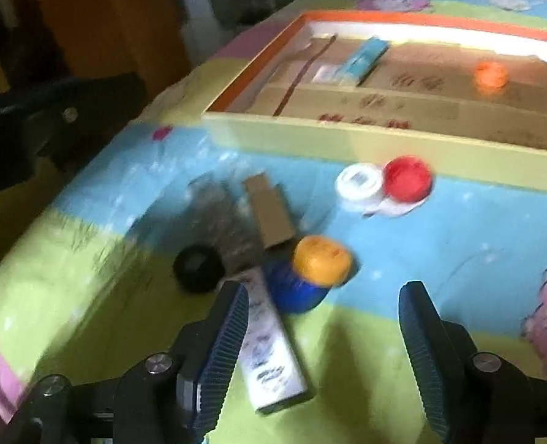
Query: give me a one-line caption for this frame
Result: An open black gripper hovers over small blocks and round pieces on a colorful surface beside a shallow tray.
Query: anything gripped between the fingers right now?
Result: Nothing, the fingers are open
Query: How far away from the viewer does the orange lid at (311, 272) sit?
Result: 18.8 cm
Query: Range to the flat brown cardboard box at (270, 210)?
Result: 22.4 cm
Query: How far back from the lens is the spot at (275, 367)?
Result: 16.5 cm
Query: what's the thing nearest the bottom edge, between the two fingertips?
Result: A pale grey rectangular block
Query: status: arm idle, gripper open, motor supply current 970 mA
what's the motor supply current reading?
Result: The motor supply current is 970 mA.
